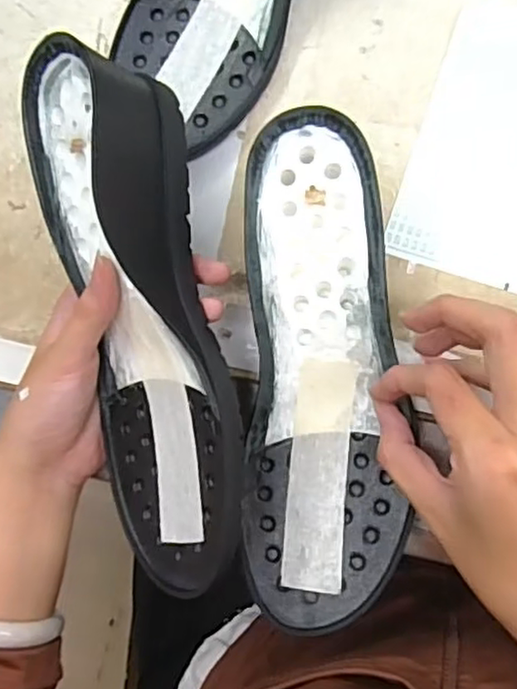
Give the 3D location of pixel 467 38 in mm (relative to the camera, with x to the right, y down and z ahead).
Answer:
(116, -169, 360)

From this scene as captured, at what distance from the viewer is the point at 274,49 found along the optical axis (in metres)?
0.364

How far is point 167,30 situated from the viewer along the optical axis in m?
0.376

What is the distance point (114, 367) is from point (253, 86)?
0.177 metres

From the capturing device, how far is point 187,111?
1.200ft

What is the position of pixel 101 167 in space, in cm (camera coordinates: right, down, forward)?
(-6.5, -7.4, 26.8)

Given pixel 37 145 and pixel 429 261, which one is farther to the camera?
pixel 429 261

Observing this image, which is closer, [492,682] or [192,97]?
[492,682]

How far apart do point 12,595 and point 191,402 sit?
0.150 meters

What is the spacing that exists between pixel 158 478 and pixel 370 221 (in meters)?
0.164

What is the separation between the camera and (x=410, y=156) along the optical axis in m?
0.360

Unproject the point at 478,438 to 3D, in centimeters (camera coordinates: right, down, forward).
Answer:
(8.8, 3.8, 26.2)

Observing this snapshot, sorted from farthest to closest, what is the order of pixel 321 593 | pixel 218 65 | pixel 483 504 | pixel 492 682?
pixel 218 65 > pixel 321 593 > pixel 492 682 > pixel 483 504

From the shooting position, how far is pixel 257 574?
13.34 inches

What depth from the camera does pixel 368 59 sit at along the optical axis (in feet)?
1.212

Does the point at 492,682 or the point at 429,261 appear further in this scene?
the point at 429,261

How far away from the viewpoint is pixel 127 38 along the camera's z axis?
14.66 inches

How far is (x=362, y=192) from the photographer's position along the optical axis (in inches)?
12.32

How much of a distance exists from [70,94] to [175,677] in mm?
382

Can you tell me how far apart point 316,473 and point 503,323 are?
0.130m

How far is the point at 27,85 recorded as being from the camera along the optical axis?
30.1 centimetres

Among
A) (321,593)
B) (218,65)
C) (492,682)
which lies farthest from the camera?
(218,65)

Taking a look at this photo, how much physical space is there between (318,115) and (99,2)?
0.179 m
